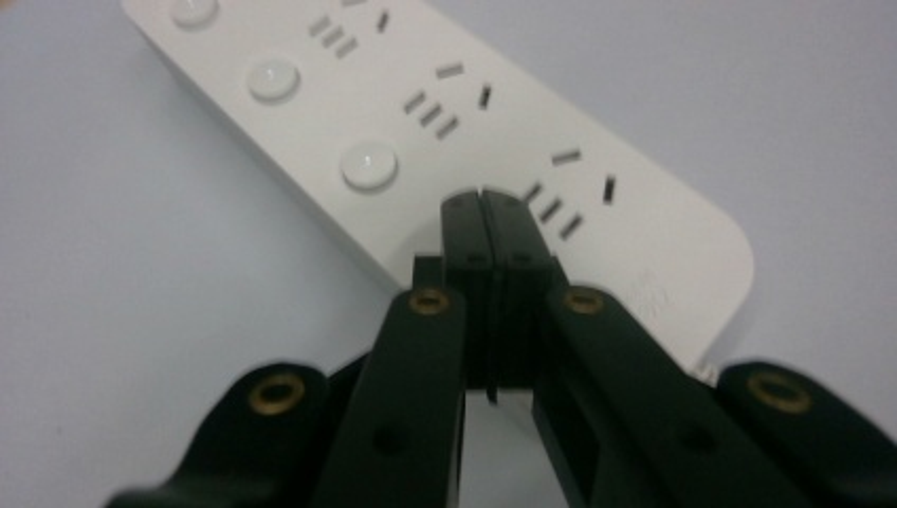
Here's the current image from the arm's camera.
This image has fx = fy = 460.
The true width of the round button at [369, 164] is 1.5 centimetres.
The image puts the white power strip at [396, 119] at a depth of 12.7 centimetres.
In the real scene, the white power strip at [396, 119] and the round button at [369, 164] are separated by 1.6 centimetres, point to point.
